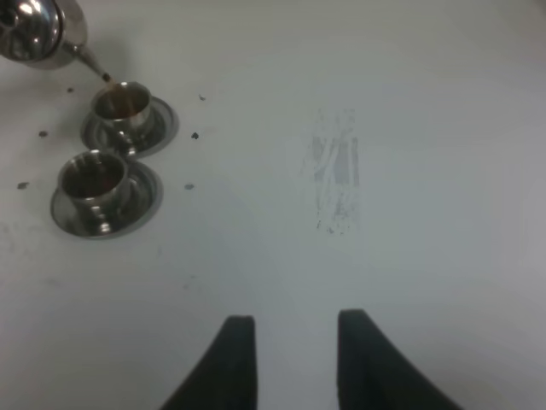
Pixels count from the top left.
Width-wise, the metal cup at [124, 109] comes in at 5.2cm.
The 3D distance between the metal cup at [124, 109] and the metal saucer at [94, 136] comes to 4.1cm.
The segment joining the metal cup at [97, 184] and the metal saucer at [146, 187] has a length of 4.3cm.
